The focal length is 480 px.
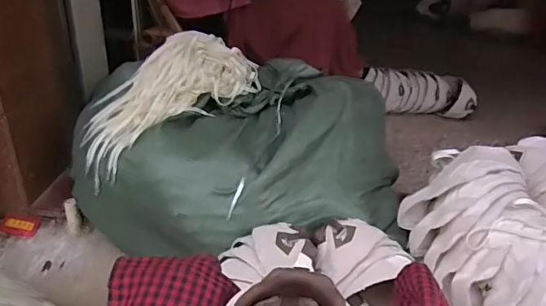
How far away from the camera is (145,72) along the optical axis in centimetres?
99.6

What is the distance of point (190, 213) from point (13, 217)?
0.560 metres

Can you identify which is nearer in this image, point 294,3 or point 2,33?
point 2,33

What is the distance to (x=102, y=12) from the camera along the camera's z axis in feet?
4.538

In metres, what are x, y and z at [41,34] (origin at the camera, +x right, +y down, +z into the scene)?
(-0.511, -0.262, 1.065)

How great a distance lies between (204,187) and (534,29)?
2214 mm

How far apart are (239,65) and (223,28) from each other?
456 millimetres

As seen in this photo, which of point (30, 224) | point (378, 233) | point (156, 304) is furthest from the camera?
point (30, 224)

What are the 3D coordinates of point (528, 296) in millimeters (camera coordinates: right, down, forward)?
(366, 206, 691)

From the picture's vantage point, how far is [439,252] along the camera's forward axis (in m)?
0.798

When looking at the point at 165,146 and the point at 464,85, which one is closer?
the point at 165,146

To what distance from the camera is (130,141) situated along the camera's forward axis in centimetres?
88.4

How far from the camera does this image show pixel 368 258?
775mm

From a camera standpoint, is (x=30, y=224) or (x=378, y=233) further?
(x=30, y=224)

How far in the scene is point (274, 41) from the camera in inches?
54.27

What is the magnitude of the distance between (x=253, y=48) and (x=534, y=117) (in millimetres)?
969

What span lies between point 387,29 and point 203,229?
199.1cm

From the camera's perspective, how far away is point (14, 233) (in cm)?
109.9

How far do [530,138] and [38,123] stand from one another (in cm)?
104.1

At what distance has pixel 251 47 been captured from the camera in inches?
54.51

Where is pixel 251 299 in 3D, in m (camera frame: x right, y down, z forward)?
(-0.019, 0.132, 0.435)

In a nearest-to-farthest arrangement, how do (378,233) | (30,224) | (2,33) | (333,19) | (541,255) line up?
(541,255) < (378,233) < (2,33) < (30,224) < (333,19)

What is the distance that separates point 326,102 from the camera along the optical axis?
95.5 cm
